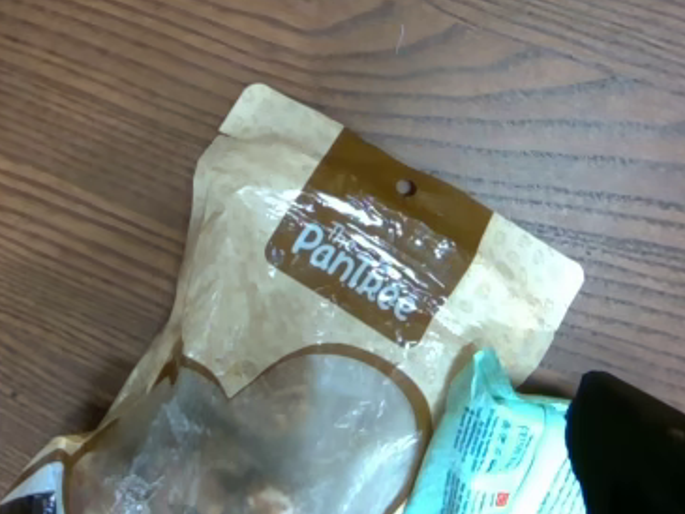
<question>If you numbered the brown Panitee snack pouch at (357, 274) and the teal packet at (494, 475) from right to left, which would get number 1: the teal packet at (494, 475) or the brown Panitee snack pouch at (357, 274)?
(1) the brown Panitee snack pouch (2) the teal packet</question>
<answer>2</answer>
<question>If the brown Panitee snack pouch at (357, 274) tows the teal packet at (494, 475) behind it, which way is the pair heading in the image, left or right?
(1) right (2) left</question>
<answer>2</answer>
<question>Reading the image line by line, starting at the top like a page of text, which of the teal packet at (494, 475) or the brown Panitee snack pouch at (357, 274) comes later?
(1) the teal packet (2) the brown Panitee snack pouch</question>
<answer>1</answer>
